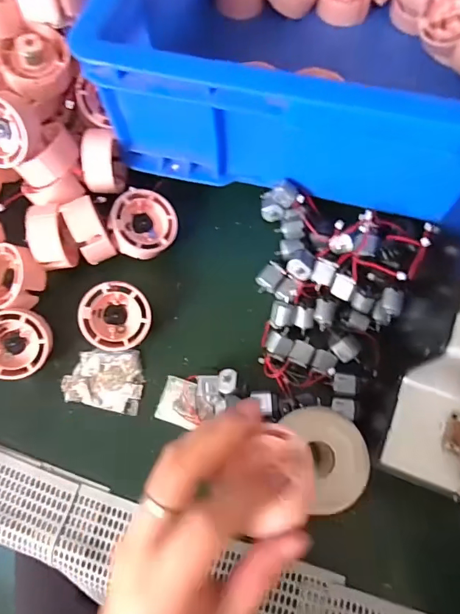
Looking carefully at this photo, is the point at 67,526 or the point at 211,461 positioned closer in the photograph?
the point at 211,461

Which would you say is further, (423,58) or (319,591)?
(423,58)

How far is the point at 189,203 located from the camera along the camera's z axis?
0.40 meters

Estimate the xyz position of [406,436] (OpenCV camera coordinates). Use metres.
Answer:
(0.107, 0.079, 0.271)

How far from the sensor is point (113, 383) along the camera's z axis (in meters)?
0.37

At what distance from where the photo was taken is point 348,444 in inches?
11.13

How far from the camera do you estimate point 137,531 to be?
20.7 centimetres

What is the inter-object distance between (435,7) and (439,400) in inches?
14.65

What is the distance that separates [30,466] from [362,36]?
1.742 feet

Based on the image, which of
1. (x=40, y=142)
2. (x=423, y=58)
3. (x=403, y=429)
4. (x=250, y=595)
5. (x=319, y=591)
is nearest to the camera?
(x=250, y=595)

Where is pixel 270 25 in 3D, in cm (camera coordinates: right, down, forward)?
(4.4, -30.2, 48.1)

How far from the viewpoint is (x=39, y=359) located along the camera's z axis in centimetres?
36.0

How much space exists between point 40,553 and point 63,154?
31.8cm

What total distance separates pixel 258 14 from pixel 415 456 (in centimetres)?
45.7

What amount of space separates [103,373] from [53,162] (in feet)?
0.60

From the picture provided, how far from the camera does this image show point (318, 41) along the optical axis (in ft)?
1.61

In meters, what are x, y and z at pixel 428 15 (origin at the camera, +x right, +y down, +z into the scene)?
(0.187, -0.274, 0.424)

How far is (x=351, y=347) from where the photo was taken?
0.34 meters

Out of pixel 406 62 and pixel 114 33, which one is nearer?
pixel 114 33

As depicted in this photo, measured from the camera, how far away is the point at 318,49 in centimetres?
49.2

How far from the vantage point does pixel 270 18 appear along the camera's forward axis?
1.571ft

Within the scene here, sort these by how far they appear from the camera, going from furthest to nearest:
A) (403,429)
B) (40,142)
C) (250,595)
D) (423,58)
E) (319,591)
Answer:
(423,58), (40,142), (319,591), (403,429), (250,595)

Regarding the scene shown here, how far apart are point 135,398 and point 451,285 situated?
266mm
